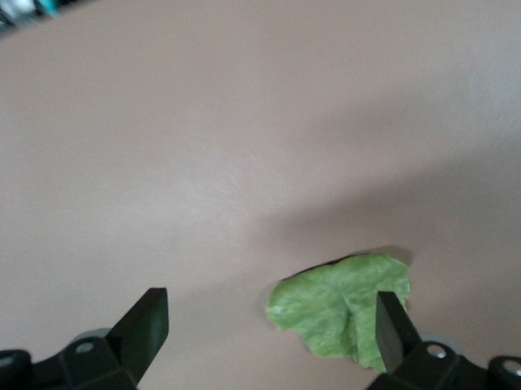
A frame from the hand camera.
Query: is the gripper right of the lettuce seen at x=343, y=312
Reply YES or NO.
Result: NO
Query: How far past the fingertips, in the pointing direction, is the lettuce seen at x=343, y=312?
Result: The approach depth from the fingertips to the lettuce seen at x=343, y=312 is about 10.9 centimetres.
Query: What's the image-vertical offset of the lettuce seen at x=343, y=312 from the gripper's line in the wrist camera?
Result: The gripper-frame vertical offset from the gripper line to the lettuce seen at x=343, y=312 comes out to 5.6 centimetres down.
